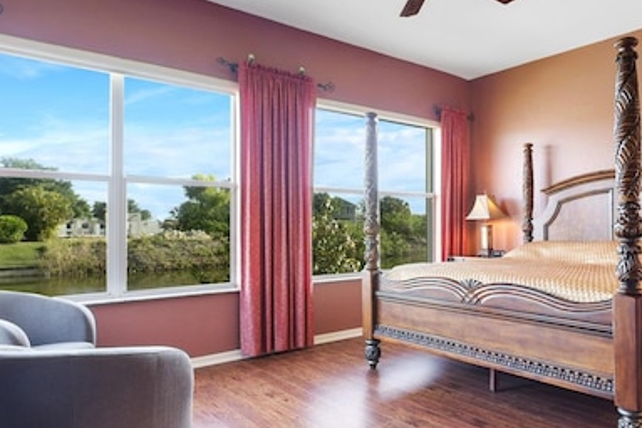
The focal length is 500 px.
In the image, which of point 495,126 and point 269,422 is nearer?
point 269,422

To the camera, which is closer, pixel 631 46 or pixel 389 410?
pixel 631 46

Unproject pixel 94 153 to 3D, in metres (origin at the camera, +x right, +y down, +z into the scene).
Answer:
(-1.59, -0.43, 3.96)

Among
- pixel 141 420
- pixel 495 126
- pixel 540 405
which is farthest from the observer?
pixel 495 126

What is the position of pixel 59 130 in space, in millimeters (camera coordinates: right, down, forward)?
(-1769, -576, 3846)

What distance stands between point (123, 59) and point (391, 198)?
2.86m

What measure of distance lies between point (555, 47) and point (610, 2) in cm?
106

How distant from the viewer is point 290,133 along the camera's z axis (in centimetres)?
448

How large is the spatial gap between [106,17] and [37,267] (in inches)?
70.6

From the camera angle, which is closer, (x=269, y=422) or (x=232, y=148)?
(x=269, y=422)

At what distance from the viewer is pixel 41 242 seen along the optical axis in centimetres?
375

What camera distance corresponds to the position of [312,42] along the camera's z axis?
475 centimetres

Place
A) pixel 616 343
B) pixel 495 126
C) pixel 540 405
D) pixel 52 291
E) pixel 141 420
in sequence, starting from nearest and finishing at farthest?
pixel 141 420
pixel 616 343
pixel 540 405
pixel 52 291
pixel 495 126

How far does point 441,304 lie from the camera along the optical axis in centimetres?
320

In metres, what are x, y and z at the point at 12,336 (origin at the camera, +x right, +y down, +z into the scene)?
(-1.23, 0.51, 2.28)

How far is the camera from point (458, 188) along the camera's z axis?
5.69 m

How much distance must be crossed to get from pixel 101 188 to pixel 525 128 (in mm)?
4117

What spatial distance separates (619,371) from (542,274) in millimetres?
797

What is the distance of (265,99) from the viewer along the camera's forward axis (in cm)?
436

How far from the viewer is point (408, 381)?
3460mm

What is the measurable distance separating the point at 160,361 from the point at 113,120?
2.64 metres

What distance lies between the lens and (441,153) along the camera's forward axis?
18.4 ft

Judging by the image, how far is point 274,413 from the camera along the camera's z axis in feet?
9.93
